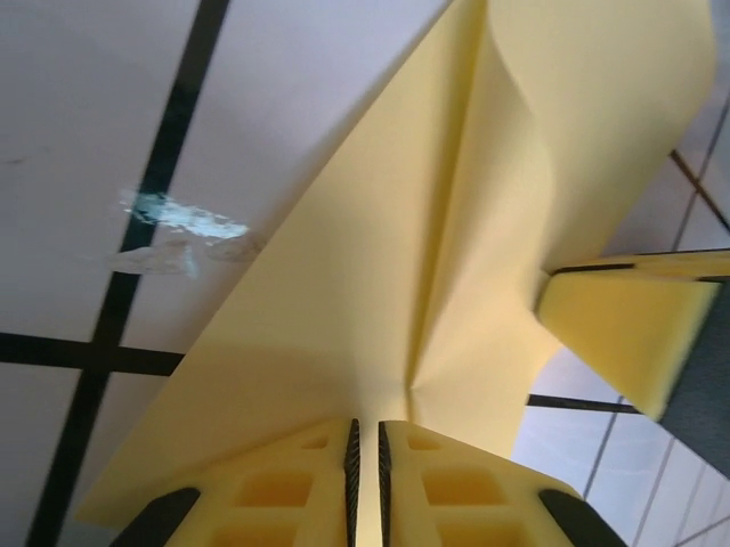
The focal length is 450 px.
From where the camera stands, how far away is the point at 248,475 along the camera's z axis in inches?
2.63

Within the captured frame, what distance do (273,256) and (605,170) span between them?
11.3cm

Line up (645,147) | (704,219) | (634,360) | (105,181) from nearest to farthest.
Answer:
1. (105,181)
2. (634,360)
3. (645,147)
4. (704,219)

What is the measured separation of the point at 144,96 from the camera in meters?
0.06

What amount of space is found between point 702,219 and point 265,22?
0.702ft

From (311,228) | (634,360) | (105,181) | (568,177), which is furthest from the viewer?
(568,177)

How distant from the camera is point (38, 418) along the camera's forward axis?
6.2 centimetres

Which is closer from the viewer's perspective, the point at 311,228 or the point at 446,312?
the point at 311,228

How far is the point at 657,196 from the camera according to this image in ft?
0.55

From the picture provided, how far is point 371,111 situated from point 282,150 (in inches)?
0.78

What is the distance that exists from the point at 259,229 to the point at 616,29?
4.66 inches

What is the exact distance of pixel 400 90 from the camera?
8.6 centimetres

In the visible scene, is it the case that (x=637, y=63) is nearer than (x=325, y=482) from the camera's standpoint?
No

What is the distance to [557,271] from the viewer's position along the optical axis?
0.433ft

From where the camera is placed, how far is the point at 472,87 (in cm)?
9.7

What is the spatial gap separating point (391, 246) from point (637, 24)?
10.7 centimetres

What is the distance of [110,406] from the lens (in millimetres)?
68

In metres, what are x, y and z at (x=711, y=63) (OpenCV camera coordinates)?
(0.130, -0.080, 0.167)

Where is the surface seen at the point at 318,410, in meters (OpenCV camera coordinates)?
(-0.009, 0.027, 0.089)

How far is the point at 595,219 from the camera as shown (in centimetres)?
14.2

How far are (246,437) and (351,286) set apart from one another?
3.4cm

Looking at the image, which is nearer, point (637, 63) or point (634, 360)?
point (634, 360)

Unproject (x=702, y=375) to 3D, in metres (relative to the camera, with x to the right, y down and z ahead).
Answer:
(0.076, 0.022, 0.100)
